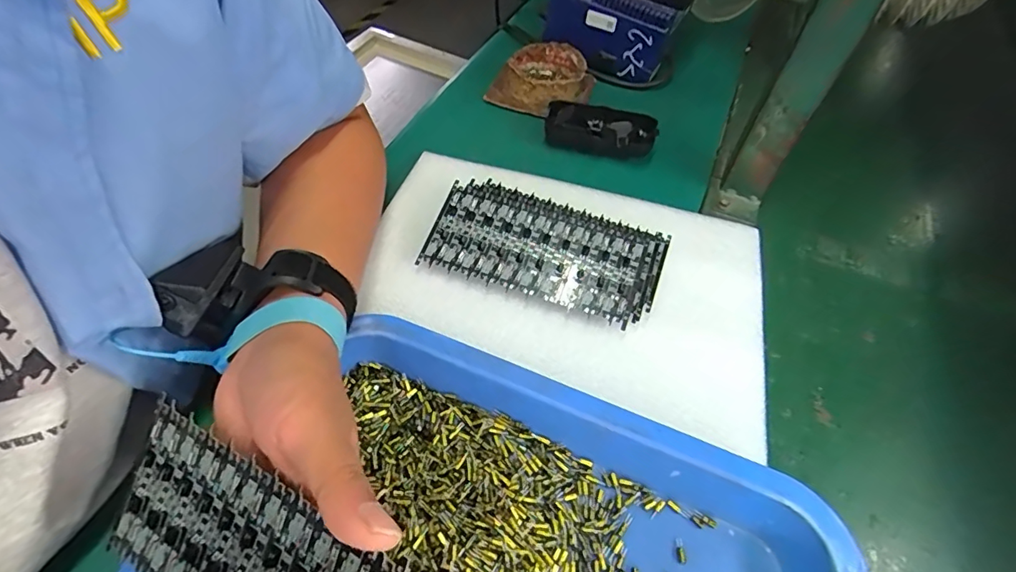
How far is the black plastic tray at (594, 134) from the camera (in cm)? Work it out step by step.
Edge pixels: (545, 121), (656, 139)
Real size ≈ 11.5 cm
Apparent size = √((656 − 545)² + (139 − 121)²) = 112 px
Focal length ≈ 490 px
Distance from the camera = focal length × real size ÷ apparent size = 490 × 11.5 ÷ 112 = 50.3 cm
